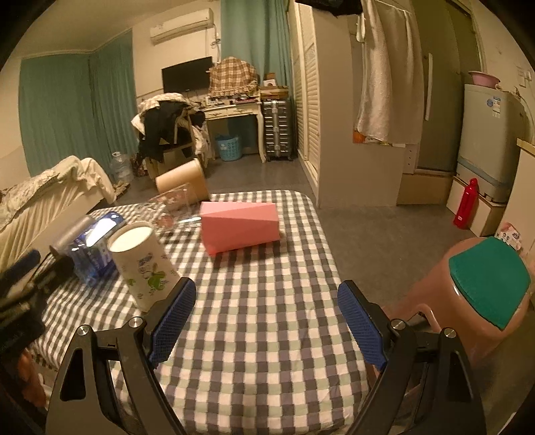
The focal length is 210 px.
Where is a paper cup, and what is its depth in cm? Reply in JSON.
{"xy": [143, 265], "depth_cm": 16.9}
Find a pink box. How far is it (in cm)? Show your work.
Position in the image: (229, 225)
Endpoints: (201, 229), (278, 224)
Size in the image = √((278 - 201)² + (229 - 224)²) = 77 px
True size ≈ 9.4 cm
Depth = focal length × true size / size in the image = 210 × 9.4 / 77 = 25.6 cm
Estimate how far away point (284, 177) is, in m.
1.876
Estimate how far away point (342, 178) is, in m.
1.214
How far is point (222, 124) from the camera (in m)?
2.396
